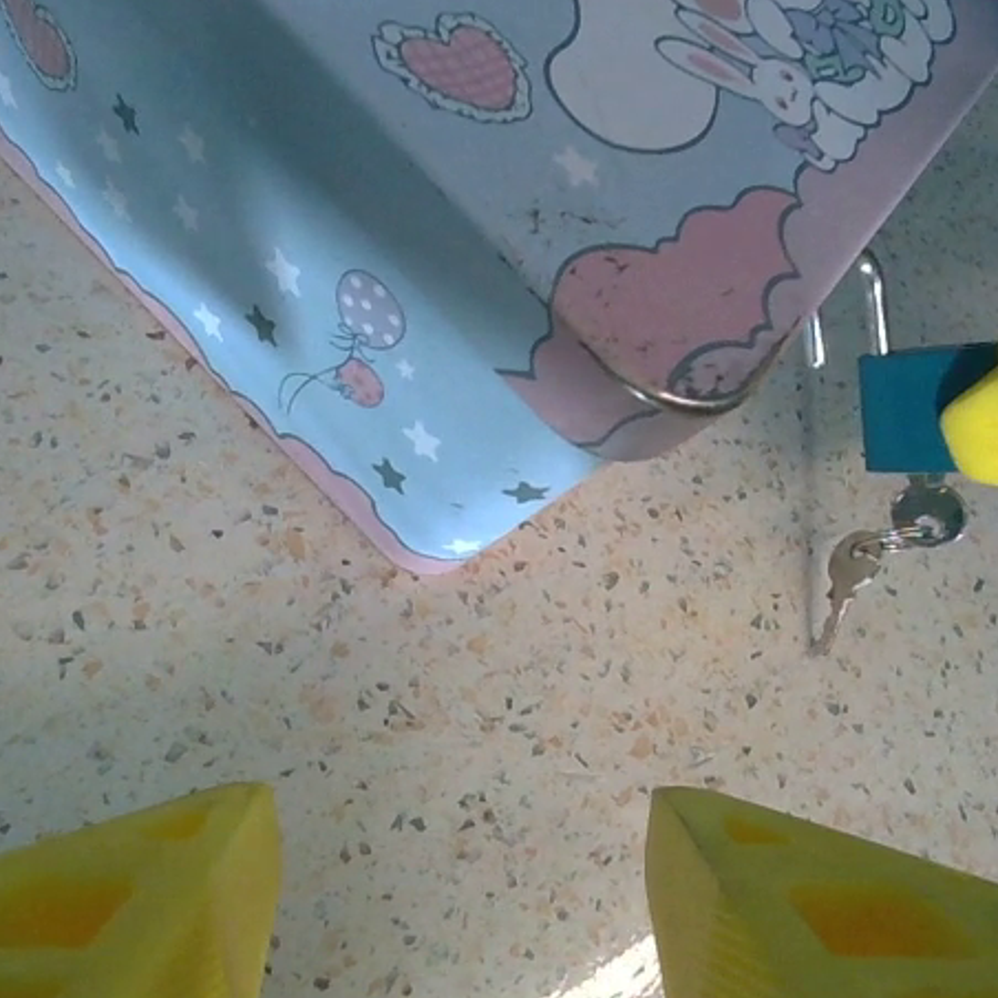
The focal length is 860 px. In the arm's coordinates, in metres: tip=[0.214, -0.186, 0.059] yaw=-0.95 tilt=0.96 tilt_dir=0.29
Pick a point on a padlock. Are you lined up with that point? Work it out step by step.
Padlock: at (908, 387)
Going straight down, the gripper lands at: (326, 845)
Error right in the image ≈ 0.097 m
Error up in the image ≈ 0.084 m
Image right, in the arm's axes = (cos(yaw), sin(yaw)) = (cos(-0.95), sin(-0.95)) = (0.582, -0.813)
Image up, in the arm's axes = (-sin(yaw), cos(yaw)) = (0.813, 0.582)
Move = error right · image right + error up · image up = 0.097 · (0.582, -0.813) + 0.084 · (0.813, 0.582) = (0.125, -0.030) m
New position = tip + move = (0.214, -0.186) + (0.125, -0.030) = (0.339, -0.216) m
Length of the move = √(0.125² + (-0.030)²) = 0.129 m
Lined up (within 0.02 m)? 0.129 ≥ 0.02, so no
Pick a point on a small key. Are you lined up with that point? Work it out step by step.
Small key: at (855, 559)
Going straight down, the gripper lands at: (326, 845)
Error right in the image ≈ 0.122 m
Error up in the image ≈ 0.066 m
Image right, in the arm's axes = (cos(yaw), sin(yaw)) = (cos(-0.95), sin(-0.95)) = (0.582, -0.813)
Image up, in the arm's axes = (-sin(yaw), cos(yaw)) = (0.813, 0.582)
Move = error right · image right + error up · image up = 0.122 · (0.582, -0.813) + 0.066 · (0.813, 0.582) = (0.125, -0.061) m
New position = tip + move = (0.214, -0.186) + (0.125, -0.061) = (0.339, -0.247) m
Length of the move = √(0.125² + (-0.061)²) = 0.139 m
Lined up (within 0.02 m)? 0.139 ≥ 0.02, so no
